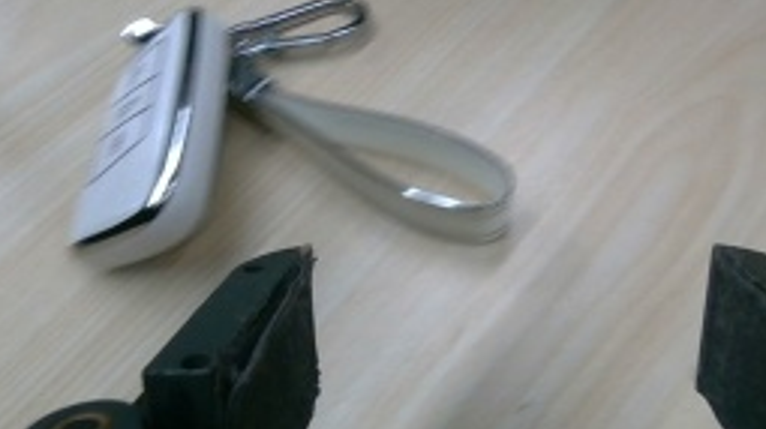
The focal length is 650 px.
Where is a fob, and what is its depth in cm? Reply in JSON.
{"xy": [148, 190], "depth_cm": 14.7}
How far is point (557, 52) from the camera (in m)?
0.201
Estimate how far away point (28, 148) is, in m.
0.186
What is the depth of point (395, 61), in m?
0.200
